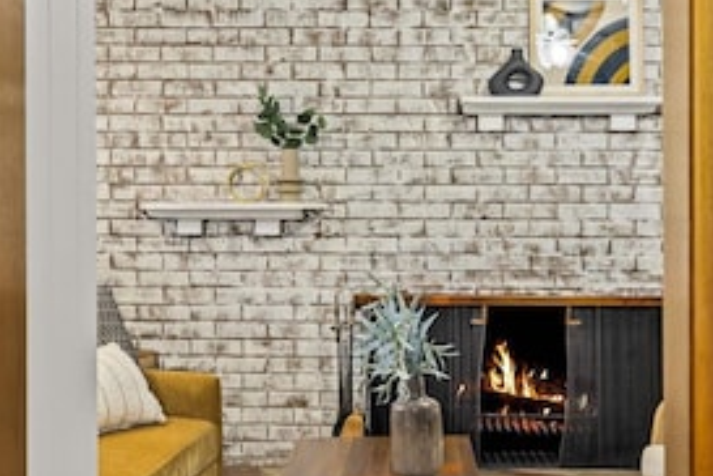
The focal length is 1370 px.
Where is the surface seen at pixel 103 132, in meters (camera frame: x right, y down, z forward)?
(-1.14, -0.48, 6.29)

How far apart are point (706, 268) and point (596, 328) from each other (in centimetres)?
440

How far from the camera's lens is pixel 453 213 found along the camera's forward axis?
6117mm

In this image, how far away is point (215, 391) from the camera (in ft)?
18.1

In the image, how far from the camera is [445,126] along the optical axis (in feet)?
20.1

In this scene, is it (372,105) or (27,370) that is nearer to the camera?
(27,370)

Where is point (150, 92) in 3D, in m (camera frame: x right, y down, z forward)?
(-0.93, -0.65, 6.23)

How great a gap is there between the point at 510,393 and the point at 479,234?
0.72 m

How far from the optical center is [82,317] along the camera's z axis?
2081 mm

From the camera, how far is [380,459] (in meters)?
4.36

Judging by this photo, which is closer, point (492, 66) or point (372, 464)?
point (372, 464)

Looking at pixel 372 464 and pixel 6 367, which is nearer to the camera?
pixel 6 367

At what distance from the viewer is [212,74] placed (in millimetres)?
6216

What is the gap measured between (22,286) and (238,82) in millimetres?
4595

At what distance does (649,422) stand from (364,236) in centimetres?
149

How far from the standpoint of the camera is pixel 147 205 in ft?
20.1

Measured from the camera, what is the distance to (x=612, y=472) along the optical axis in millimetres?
5816

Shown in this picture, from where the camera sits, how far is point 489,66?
6.12 meters

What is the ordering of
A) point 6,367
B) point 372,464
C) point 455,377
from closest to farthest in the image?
point 6,367
point 372,464
point 455,377

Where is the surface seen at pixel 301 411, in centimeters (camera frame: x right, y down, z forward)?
(-24, 77, 615)

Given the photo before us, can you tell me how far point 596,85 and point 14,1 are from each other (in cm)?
465

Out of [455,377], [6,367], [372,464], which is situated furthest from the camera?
[455,377]

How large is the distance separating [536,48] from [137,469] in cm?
285
